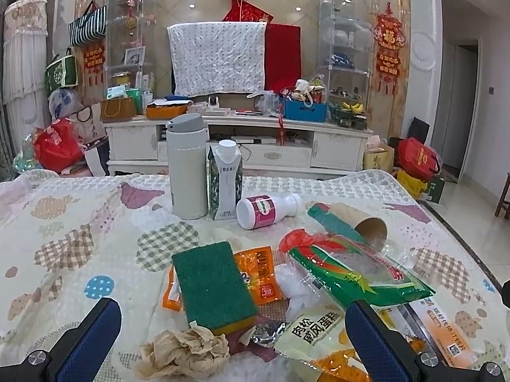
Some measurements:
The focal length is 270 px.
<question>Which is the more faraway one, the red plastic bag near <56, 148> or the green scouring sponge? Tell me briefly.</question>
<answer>The red plastic bag is deeper.</answer>
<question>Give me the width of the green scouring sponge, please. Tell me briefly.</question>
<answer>My estimate is 2.6 inches.</answer>
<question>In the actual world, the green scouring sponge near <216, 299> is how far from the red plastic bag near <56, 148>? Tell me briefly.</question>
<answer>Somewhere around 85.9 inches.</answer>
